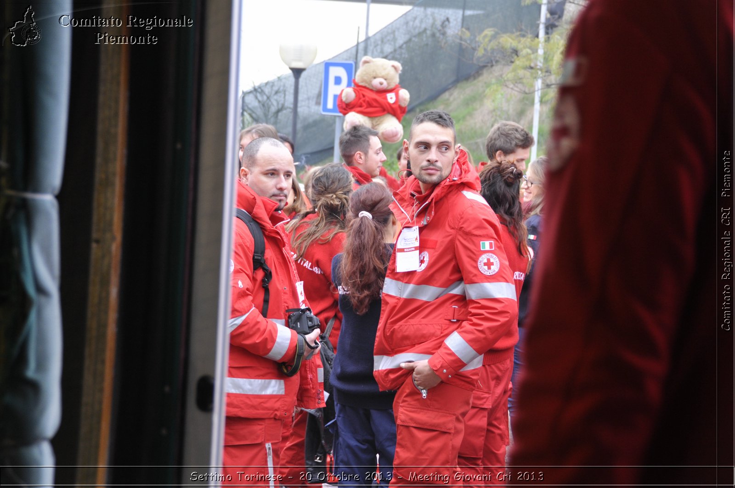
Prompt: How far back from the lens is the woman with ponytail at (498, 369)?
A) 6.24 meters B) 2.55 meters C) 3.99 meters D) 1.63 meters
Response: C

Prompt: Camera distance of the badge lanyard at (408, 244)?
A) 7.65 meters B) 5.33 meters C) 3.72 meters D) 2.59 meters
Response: C

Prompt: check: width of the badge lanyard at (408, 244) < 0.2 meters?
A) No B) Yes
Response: B

